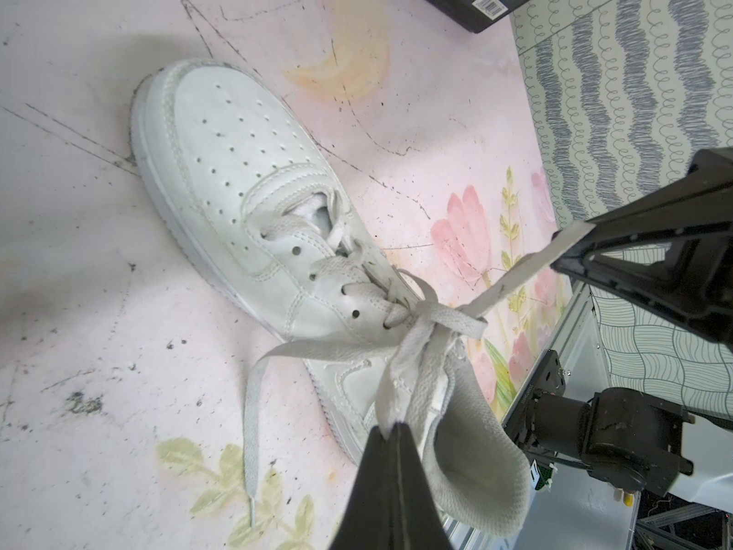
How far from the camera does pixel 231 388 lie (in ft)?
0.636

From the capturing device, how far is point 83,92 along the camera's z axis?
158mm

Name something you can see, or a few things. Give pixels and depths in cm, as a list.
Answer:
- shoe (249, 191): 14.0 cm

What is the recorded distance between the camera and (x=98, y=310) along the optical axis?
0.160 m

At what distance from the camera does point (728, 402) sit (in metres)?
0.499

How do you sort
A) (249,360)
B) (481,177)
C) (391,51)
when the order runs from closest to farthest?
1. (249,360)
2. (391,51)
3. (481,177)

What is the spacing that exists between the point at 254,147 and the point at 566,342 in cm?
54.7

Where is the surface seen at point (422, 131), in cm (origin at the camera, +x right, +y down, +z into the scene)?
(5.7, -13.5, 30.3)

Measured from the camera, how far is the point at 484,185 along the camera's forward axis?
0.368 m

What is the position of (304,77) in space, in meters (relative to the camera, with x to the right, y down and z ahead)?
(-0.044, -0.136, 0.228)

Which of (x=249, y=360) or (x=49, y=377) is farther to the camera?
(x=249, y=360)

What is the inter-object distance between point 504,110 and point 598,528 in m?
0.700

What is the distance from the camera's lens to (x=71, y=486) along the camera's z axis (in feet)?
0.502

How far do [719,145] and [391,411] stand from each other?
583 millimetres

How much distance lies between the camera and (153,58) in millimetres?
174

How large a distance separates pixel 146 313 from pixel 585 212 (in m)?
0.641

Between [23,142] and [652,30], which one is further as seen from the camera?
[652,30]

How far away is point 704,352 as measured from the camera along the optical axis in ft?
1.608
